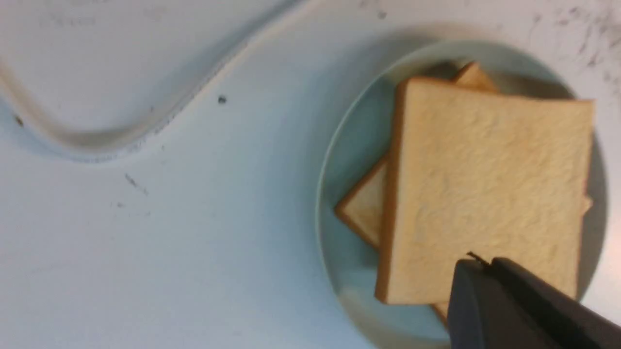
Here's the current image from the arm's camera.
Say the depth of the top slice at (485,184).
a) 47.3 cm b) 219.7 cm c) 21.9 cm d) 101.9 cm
c) 21.9 cm
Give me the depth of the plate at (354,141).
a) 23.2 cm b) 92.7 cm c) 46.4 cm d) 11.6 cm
a) 23.2 cm
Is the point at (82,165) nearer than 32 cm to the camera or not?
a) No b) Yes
b) Yes
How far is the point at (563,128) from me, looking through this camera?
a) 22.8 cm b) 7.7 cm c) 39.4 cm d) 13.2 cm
a) 22.8 cm
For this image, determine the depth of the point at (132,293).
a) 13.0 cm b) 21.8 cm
b) 21.8 cm
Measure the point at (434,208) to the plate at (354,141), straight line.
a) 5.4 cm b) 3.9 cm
a) 5.4 cm
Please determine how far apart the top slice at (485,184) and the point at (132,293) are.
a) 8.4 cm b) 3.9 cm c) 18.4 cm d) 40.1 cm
c) 18.4 cm
